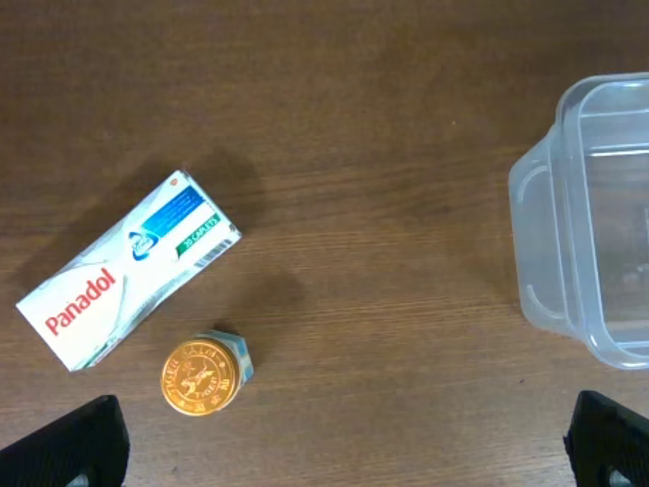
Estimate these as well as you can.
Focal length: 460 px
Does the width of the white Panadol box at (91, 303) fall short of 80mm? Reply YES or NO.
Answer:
YES
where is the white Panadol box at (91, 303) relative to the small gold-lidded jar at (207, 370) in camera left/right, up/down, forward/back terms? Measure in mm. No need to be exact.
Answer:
71 to the left, 32 up and 20 forward
